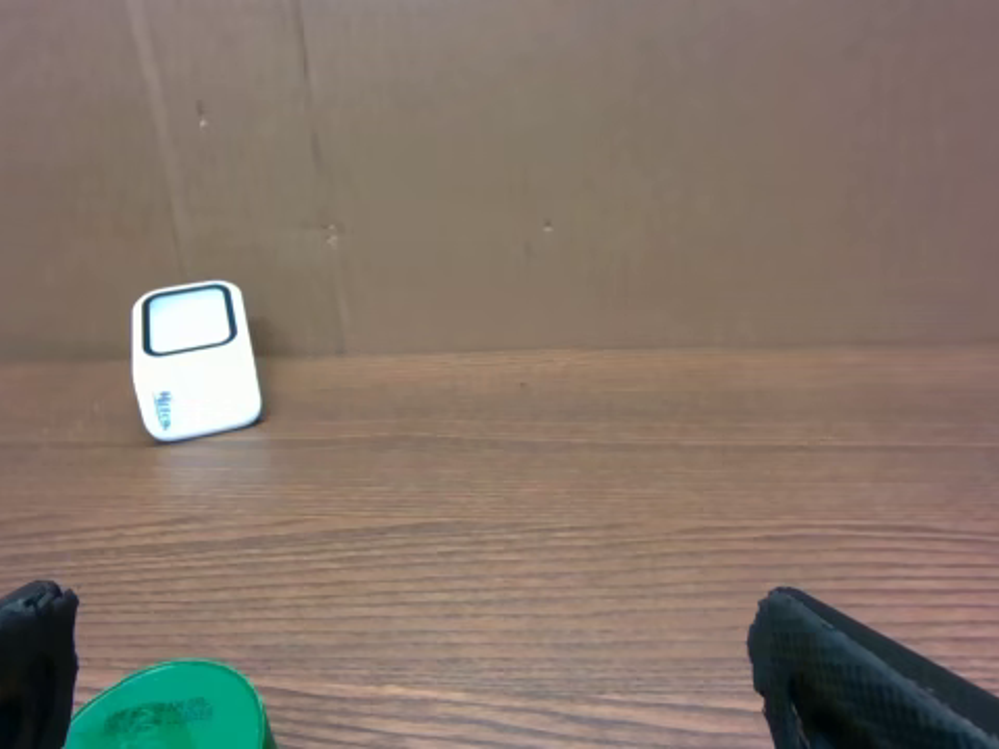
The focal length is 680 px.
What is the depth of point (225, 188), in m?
0.603
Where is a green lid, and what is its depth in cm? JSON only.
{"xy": [184, 706], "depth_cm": 20.7}
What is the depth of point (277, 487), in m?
0.459
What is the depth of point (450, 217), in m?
0.586
